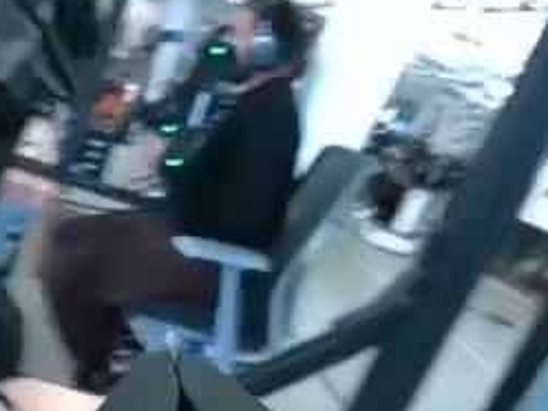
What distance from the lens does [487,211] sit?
0.554m

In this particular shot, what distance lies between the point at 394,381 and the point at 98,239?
1446 millimetres

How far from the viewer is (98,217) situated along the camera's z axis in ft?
6.342

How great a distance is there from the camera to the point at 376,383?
1.886ft

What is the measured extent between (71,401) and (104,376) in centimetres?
142.0

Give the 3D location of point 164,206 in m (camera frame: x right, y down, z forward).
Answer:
(-0.282, 0.002, 1.831)

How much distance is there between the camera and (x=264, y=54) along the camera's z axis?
1.907 m

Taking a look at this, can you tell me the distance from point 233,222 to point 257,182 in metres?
0.114

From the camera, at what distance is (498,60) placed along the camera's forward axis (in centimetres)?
440.6

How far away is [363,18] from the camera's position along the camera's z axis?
4.286 metres

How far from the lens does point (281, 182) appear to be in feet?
6.097

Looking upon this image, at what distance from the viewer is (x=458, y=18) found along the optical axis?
14.244 feet

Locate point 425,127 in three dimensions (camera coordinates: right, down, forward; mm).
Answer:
(831, -438, 4442)

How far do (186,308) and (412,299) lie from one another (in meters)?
1.380

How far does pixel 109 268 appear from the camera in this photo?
6.194 ft

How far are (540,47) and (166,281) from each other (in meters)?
1.424

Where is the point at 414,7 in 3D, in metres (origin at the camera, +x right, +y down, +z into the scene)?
(0.734, -1.078, 4.306)
